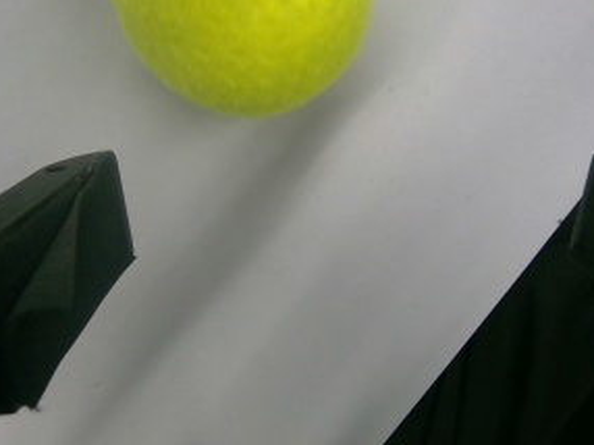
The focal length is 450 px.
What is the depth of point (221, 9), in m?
0.094
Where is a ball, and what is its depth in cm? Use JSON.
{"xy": [239, 17], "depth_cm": 9.5}
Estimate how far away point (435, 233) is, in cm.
18.8
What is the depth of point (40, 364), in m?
0.063
